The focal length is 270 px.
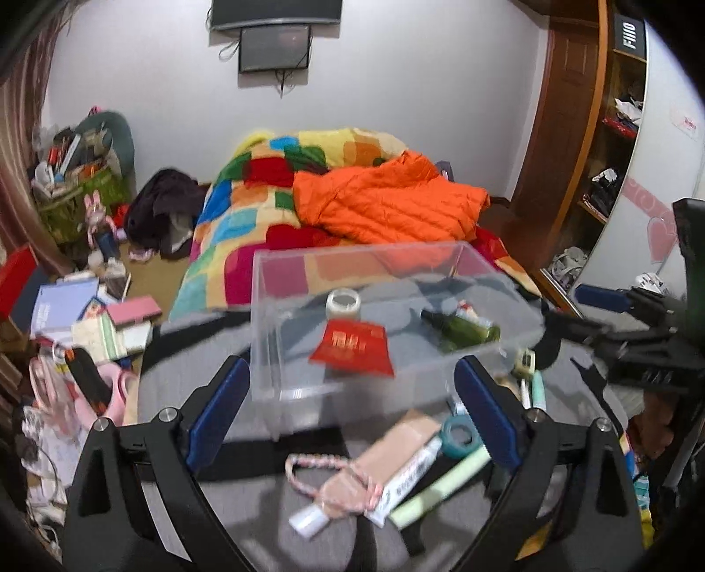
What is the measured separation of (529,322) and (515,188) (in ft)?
8.090

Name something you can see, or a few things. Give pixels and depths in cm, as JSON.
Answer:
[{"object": "red packet", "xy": [353, 347], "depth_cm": 19.3}]

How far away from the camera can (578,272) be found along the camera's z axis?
114.4 centimetres

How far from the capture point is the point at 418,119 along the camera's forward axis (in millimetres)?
1583

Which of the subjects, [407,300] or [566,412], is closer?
[566,412]

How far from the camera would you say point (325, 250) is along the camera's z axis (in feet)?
0.924

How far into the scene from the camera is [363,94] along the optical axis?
139.4 cm

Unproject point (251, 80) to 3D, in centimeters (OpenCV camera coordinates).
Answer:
(-59.1, -118.3, 115.9)

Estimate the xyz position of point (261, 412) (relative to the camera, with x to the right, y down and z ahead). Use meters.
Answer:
(-0.060, 0.084, 0.155)

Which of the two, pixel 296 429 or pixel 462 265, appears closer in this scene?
pixel 296 429

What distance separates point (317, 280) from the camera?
11.73 inches

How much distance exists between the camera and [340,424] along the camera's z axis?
0.676 feet

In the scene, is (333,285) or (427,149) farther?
(427,149)

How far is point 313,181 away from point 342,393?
63.9 centimetres

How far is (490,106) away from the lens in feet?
5.152

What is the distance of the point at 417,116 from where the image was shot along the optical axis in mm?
1565

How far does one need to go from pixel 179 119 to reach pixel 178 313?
1.469 m

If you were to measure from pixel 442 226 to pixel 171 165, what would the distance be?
1684 millimetres
